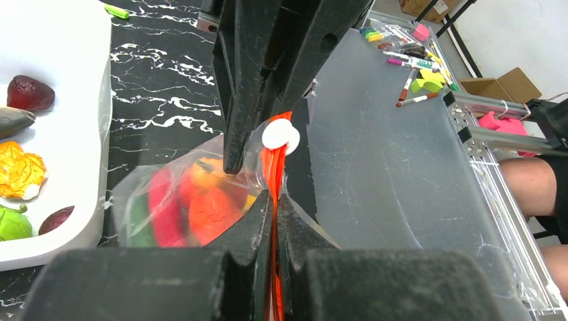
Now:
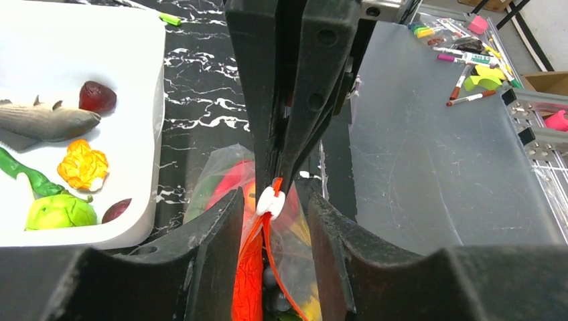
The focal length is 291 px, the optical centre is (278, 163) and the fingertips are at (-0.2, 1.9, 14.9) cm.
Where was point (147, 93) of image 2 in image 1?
[92, 92]
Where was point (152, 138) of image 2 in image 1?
[98, 140]
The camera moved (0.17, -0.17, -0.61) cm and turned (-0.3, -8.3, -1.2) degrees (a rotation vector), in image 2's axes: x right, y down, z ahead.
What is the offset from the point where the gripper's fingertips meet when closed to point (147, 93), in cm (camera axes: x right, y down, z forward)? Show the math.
Match in image 1: (92, 92)
Lens distortion: small
Without the rotation = (92, 92) rotated by (0.3, 8.3, 1.2) degrees = (148, 93)
Disparity in x = 148 - 147 = 1 px, too small to triangulate
Depth by eye ≈ 33.3 cm
Right of the camera ≈ -15.2 cm
Down from the camera ≈ -8.0 cm
Offset = (right, down, depth) - fingertips = (-15.2, -8.0, 33.3) - (-0.2, 1.9, 14.9) = (-15.0, -9.9, 18.4) cm
Between the fingers? no
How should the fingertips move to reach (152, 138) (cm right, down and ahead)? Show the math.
Match in image 1: (98, 140)
Lens distortion: small
Without the rotation = (98, 140) rotated by (0.3, 8.3, 1.2) degrees = (152, 137)
Disparity in y = 137 - 138 = -1 px, too small to triangulate
Depth by eye ≈ 30.4 cm
Right of the camera = (x - centre x) · depth / focal length = (152 - 278) · 30.4 / 291 = -13.2 cm
Down from the camera = (y - centre y) · depth / focal length = (138 - 163) · 30.4 / 291 = -2.6 cm
Offset = (right, down, depth) - fingertips = (-13.2, -2.6, 30.4) - (-0.2, 1.9, 14.9) = (-13.0, -4.5, 15.5) cm
Between the fingers? no
